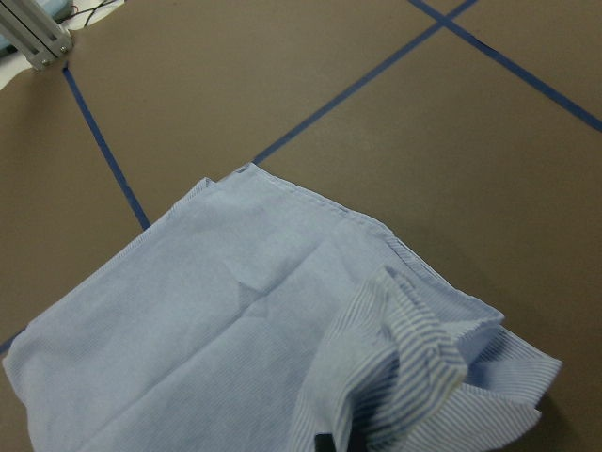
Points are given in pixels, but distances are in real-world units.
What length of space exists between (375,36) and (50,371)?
0.477 meters

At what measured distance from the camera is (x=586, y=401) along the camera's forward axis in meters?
0.296

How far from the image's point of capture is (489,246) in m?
0.359

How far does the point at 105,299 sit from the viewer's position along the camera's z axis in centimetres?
41.7

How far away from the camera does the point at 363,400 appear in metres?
0.165

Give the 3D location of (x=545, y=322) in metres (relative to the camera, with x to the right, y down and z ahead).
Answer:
(0.181, 0.073, 0.324)

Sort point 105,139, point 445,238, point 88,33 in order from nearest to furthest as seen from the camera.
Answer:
1. point 445,238
2. point 105,139
3. point 88,33

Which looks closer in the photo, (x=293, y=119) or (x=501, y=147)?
(x=501, y=147)

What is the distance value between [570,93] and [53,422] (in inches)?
21.51

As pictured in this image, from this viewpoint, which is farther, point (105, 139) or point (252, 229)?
point (105, 139)

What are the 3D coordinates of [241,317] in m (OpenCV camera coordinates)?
(-0.052, 0.079, 0.370)

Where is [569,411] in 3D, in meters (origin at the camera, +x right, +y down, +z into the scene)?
(0.183, 0.128, 0.296)

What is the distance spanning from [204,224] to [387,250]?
7.14 inches

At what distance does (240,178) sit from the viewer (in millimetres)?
453

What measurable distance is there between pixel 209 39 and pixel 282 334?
412 mm

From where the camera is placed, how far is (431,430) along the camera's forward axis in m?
0.190

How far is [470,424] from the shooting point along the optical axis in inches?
7.83

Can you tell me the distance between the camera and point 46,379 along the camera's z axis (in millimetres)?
395

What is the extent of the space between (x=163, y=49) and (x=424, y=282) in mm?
471

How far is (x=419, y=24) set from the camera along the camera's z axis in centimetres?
48.0

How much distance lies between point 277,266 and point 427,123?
0.201m

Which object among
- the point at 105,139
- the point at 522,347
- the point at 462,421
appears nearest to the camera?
the point at 462,421
